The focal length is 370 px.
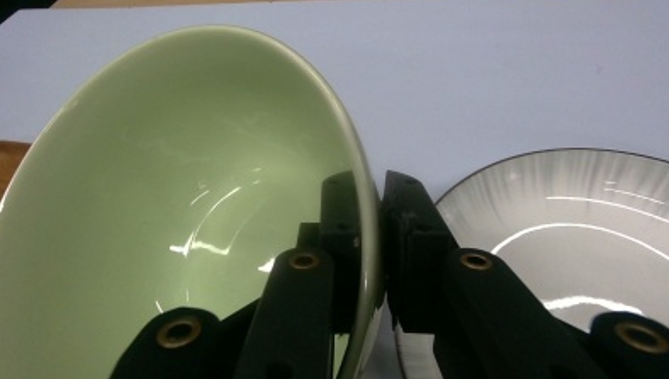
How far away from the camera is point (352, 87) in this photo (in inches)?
11.85

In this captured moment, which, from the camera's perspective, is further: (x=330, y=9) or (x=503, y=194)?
(x=330, y=9)

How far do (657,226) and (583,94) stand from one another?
0.363 feet

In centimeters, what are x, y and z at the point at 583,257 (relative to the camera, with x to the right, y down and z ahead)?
(12.7, 3.5, 18.9)

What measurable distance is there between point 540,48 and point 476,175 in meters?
0.16

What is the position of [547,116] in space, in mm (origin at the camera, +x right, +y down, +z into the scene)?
(145, -50, 250)

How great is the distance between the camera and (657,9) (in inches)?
11.30

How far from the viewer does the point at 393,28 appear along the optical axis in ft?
1.10

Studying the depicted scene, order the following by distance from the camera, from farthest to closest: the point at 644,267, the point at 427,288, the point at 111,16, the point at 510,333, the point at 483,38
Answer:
1. the point at 111,16
2. the point at 483,38
3. the point at 644,267
4. the point at 427,288
5. the point at 510,333

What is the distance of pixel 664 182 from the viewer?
0.18 meters

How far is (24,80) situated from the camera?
1.332ft

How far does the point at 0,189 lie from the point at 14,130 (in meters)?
0.08

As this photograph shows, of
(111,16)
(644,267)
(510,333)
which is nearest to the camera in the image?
(510,333)

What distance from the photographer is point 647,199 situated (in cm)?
18.7

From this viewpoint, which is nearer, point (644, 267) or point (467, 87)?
point (644, 267)

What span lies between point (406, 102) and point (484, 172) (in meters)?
0.10

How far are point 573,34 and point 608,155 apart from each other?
5.86 inches

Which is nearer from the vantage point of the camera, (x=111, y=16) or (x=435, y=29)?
(x=435, y=29)

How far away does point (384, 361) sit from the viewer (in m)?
0.18

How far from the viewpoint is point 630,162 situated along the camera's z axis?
0.619 feet

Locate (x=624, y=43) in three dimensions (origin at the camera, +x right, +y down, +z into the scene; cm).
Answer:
(21.6, -10.9, 27.4)

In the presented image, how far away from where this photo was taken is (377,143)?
0.864 feet

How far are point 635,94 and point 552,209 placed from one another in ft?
0.40
